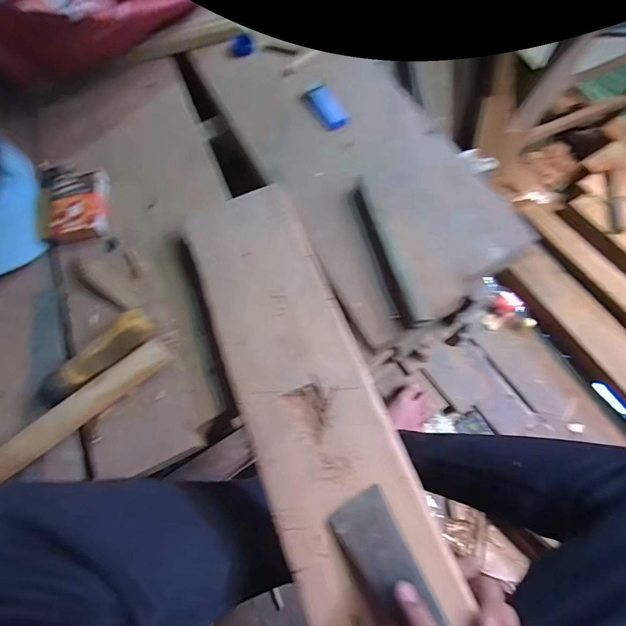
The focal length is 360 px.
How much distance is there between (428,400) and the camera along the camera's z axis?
2.601 feet

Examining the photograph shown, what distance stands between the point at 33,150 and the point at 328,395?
0.489m

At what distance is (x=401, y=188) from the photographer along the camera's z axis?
1.359 ft

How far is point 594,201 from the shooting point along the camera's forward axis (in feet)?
3.342

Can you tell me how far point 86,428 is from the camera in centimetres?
34.6

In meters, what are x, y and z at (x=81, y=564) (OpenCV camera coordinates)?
(-0.152, 0.165, 0.234)

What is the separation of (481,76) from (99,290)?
0.994 meters

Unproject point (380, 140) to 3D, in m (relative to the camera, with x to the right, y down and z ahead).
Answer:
(0.083, -0.214, 0.444)

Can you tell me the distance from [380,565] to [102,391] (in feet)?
0.948

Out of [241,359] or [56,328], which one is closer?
[241,359]

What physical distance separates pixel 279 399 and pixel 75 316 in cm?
24.8

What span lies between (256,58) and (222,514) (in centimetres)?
58.7

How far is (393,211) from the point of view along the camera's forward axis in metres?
0.397

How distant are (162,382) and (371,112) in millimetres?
416

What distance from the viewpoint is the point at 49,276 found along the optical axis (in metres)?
0.408

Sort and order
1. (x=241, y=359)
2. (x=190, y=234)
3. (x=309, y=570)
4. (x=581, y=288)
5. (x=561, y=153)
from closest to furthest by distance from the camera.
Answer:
(x=309, y=570), (x=241, y=359), (x=190, y=234), (x=581, y=288), (x=561, y=153)

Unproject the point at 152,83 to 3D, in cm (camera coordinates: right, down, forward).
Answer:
(-23.0, -32.9, 51.3)

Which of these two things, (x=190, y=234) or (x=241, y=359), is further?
(x=190, y=234)

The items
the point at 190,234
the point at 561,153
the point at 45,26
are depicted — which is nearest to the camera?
the point at 190,234

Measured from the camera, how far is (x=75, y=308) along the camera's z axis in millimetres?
391

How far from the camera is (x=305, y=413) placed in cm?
31.9

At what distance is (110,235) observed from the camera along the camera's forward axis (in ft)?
1.357

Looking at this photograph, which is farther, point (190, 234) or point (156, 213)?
point (156, 213)
